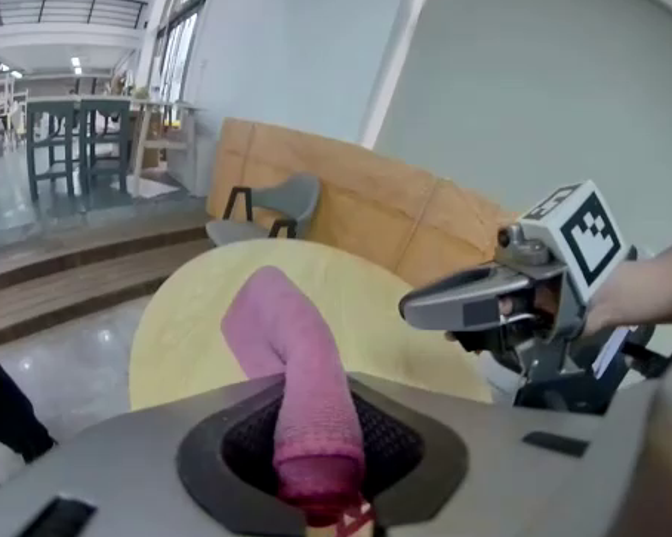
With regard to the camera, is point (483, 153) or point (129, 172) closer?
point (483, 153)

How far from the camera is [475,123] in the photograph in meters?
0.88

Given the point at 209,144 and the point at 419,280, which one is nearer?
the point at 419,280

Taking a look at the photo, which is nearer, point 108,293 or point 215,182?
point 108,293

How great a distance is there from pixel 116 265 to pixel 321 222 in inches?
50.47

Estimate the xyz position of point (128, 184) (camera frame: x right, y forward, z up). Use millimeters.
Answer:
(-1844, 1416, 748)

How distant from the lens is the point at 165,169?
2.18m

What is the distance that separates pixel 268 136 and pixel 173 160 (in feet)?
4.83

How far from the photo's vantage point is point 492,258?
833mm

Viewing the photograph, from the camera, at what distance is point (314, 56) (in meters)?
0.99

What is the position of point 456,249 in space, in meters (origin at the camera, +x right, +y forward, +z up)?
(0.518, 0.902, 0.079)

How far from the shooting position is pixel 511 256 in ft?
0.58

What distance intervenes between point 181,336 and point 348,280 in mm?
355

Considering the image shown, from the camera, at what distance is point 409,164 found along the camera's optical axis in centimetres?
91.6

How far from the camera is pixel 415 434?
5.9 centimetres

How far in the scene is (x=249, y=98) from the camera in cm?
133.4

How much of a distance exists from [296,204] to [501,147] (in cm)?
109.0
